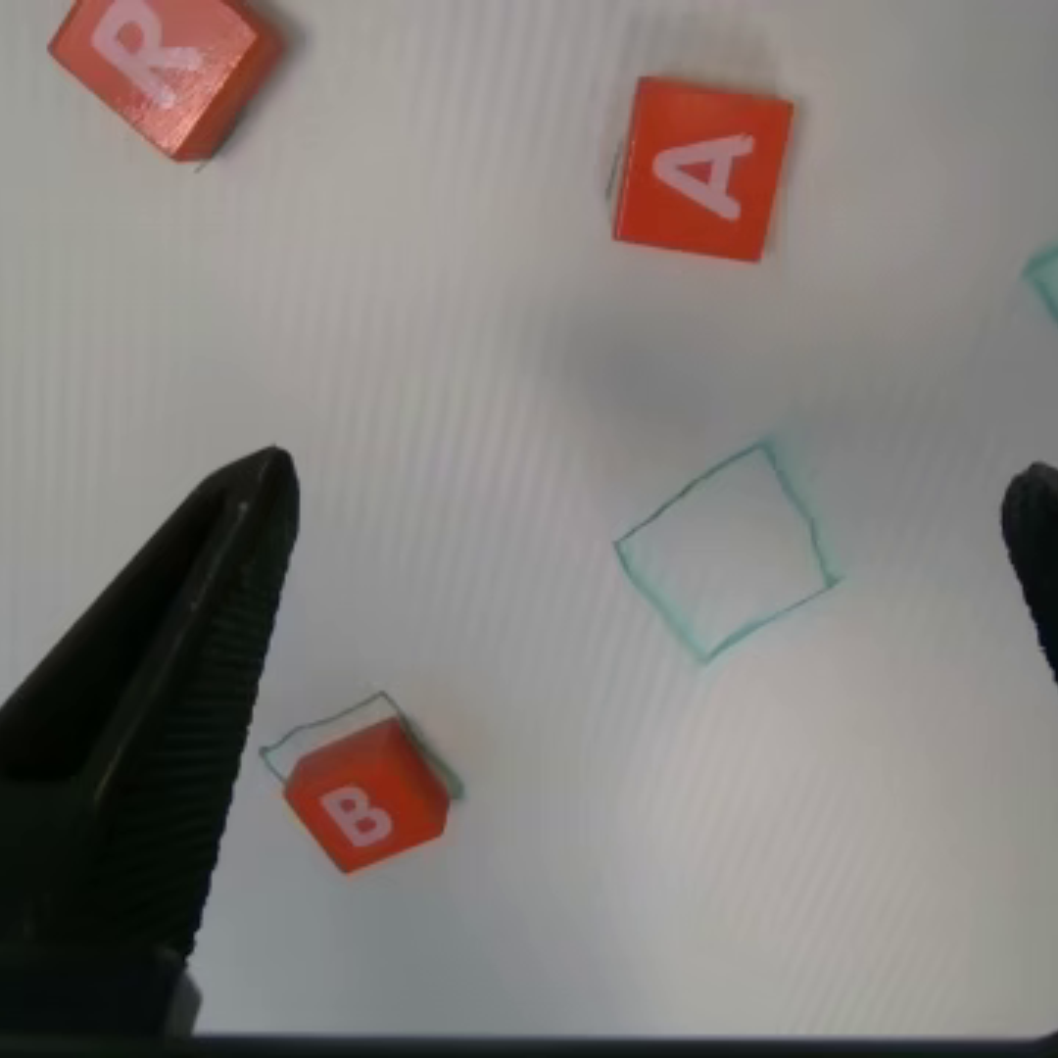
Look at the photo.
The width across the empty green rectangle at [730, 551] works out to 43mm.
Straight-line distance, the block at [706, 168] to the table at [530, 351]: 54mm.
